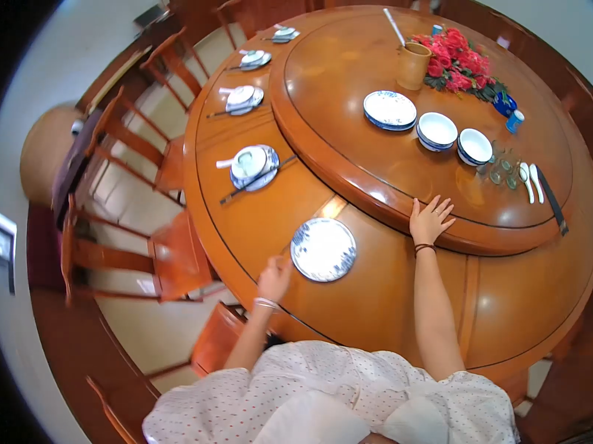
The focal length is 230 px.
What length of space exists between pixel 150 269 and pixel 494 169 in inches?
62.65

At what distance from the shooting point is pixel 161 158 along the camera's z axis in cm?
129.5

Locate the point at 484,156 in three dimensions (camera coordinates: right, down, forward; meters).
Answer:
(0.507, -0.189, 0.448)

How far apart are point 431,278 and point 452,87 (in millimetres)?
745

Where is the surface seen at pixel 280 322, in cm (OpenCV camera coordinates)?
(-4.5, 24.7, 52.3)

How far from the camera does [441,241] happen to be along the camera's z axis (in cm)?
46.9

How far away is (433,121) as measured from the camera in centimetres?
47.9

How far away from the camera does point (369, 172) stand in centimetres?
55.3

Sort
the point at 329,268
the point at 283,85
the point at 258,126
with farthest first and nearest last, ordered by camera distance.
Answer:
the point at 258,126 > the point at 283,85 > the point at 329,268

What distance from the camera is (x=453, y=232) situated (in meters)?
0.465

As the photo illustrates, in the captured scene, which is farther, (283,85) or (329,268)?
(283,85)

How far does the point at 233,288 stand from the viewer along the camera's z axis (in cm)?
59.3

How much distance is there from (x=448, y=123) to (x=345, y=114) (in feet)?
1.007

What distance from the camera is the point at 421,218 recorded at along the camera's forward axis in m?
0.464

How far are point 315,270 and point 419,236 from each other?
0.857 ft

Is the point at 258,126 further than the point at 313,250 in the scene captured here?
Yes

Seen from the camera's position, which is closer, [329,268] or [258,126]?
[329,268]

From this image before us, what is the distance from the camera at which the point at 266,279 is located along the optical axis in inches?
18.30

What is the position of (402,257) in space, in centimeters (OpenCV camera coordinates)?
(26.9, 9.1, 53.4)

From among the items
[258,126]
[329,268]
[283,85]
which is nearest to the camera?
[329,268]

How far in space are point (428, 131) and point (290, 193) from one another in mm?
417

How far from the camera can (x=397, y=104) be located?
580 millimetres

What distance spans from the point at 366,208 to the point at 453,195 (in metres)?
0.241
